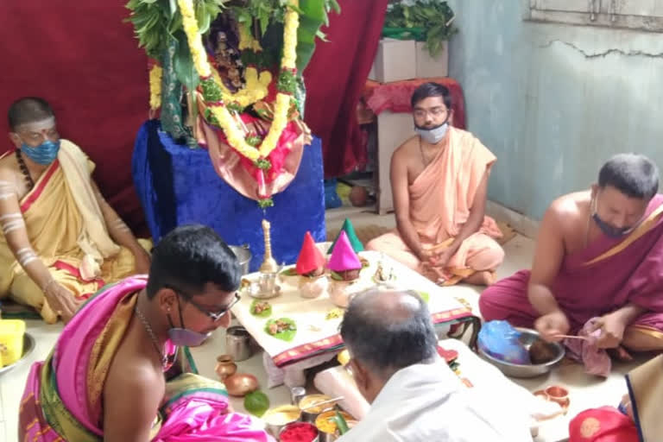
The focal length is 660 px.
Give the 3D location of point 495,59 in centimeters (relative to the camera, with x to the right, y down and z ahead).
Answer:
(135, -133, 546)

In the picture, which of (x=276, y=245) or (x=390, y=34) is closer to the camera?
(x=276, y=245)

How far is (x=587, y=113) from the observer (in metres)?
4.59

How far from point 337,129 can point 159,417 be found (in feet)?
13.8

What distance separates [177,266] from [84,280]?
2.56 meters

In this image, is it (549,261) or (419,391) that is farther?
(549,261)

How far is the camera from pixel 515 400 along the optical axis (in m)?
2.71

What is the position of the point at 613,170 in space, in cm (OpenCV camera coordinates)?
(126, -23, 297)

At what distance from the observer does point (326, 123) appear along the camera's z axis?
6039mm

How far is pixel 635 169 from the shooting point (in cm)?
293

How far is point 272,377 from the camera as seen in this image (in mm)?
3223

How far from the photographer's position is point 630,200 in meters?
2.96

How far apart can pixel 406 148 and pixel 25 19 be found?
2.80 metres

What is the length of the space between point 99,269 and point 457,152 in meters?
2.58

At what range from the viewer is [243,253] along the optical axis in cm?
416

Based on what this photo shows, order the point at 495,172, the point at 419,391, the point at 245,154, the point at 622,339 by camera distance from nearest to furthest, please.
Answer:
the point at 419,391, the point at 622,339, the point at 245,154, the point at 495,172

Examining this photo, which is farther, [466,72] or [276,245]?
[466,72]

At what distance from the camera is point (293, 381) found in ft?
10.3

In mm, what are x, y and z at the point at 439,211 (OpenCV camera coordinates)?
(769, -70, 4711)

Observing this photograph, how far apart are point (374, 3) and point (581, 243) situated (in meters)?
3.13

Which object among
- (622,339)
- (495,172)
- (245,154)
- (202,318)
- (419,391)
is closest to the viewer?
(419,391)

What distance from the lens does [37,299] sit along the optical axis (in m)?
4.13

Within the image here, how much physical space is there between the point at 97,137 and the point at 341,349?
3035mm
